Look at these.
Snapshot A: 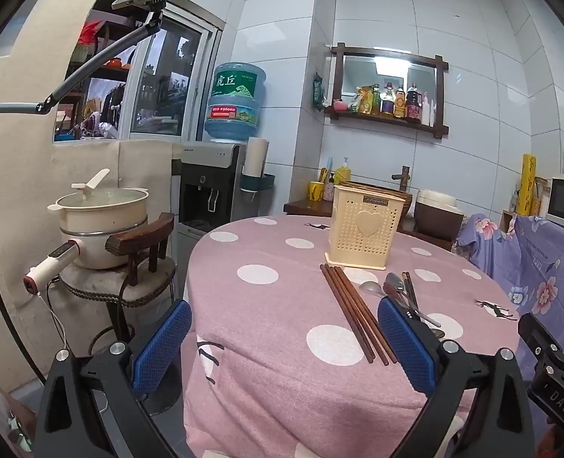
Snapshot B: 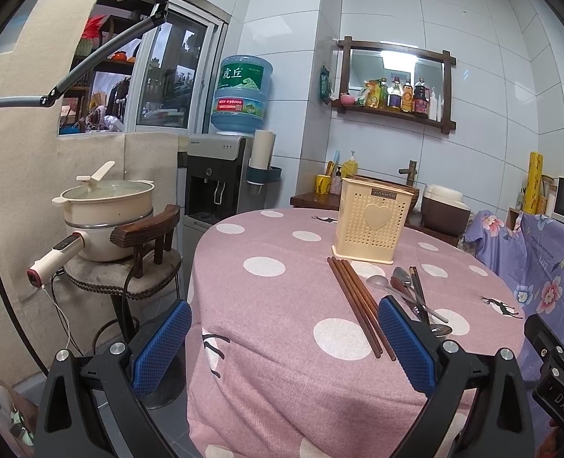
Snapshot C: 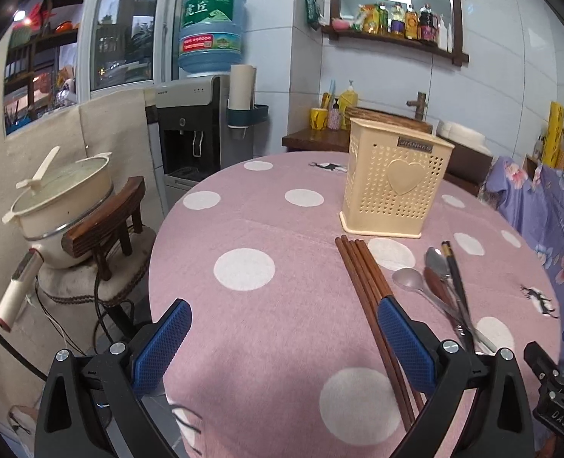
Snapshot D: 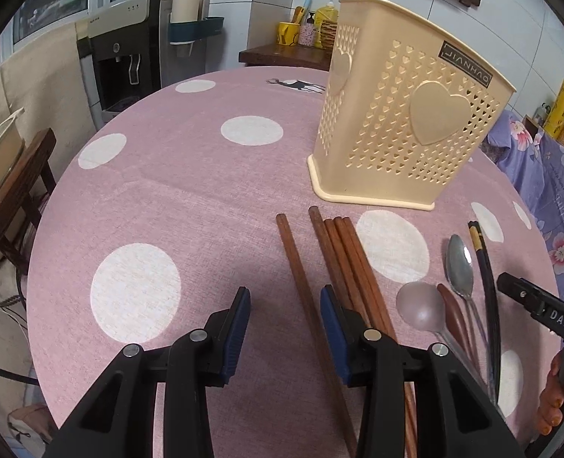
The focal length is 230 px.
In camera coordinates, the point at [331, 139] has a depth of 154 millimeters.
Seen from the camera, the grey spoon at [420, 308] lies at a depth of 136 millimeters.
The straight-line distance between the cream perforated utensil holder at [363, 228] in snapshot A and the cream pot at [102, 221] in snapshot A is 573 millimeters.
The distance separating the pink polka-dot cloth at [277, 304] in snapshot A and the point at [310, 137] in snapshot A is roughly 1107 millimeters.
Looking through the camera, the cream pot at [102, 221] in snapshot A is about 416 millimeters away.
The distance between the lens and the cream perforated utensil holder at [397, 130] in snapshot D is 133 millimeters.
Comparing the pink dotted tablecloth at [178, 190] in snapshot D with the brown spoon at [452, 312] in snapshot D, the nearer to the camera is the brown spoon.
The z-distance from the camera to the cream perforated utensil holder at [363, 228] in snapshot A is 436 millimeters.
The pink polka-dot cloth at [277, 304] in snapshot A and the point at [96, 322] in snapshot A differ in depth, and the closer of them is the pink polka-dot cloth at [277, 304] in snapshot A.
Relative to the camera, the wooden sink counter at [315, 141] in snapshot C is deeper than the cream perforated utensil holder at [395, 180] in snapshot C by 560 millimeters.
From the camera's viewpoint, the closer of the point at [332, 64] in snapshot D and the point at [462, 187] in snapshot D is the point at [332, 64] in snapshot D.
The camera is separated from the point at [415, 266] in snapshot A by 497 millimeters.
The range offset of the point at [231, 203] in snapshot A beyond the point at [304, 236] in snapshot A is 365 millimeters.
